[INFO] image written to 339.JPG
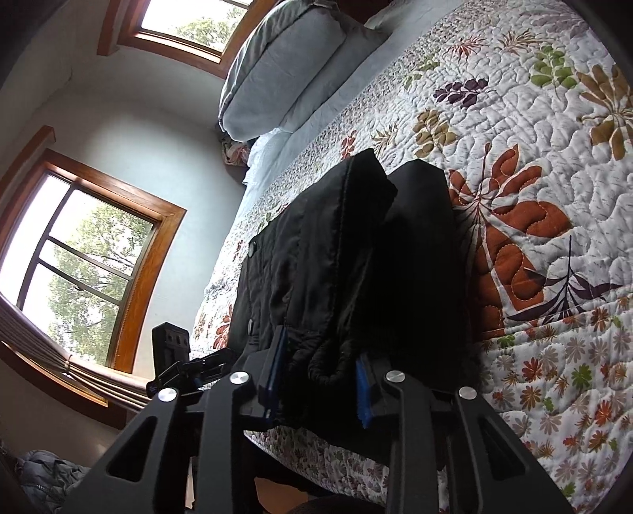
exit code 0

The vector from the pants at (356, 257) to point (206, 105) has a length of 2.424m.
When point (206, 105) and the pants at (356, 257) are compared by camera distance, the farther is point (206, 105).
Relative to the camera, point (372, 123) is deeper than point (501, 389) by 0.279m.
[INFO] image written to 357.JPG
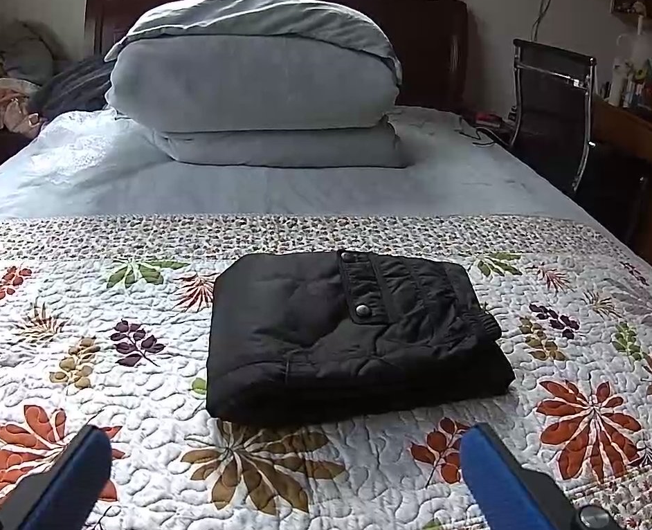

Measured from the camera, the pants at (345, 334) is 0.422m away.
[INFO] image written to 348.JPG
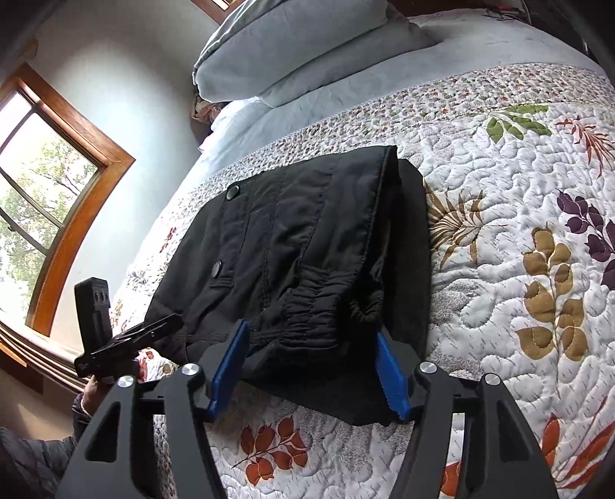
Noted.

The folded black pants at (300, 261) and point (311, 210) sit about 0.039m from each other.
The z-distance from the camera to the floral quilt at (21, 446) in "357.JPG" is 0.300m.
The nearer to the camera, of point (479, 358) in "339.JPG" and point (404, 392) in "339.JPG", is point (404, 392) in "339.JPG".
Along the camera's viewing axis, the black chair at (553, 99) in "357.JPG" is 1.332m out.
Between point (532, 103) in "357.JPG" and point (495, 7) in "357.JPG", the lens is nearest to point (532, 103) in "357.JPG".
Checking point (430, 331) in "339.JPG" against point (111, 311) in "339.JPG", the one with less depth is point (430, 331) in "339.JPG".
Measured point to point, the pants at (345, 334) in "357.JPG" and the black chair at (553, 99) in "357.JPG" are 1.411m apart.
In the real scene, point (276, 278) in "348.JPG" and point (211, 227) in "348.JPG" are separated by 0.154m, point to point.
